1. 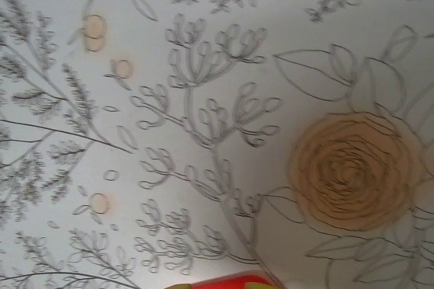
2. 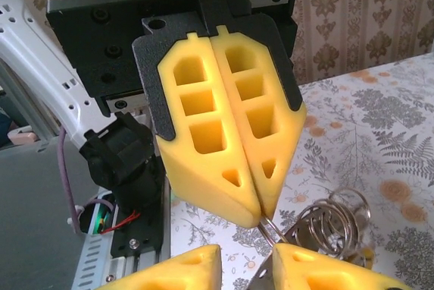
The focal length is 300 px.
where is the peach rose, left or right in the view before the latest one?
Right

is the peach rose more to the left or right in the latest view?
Right

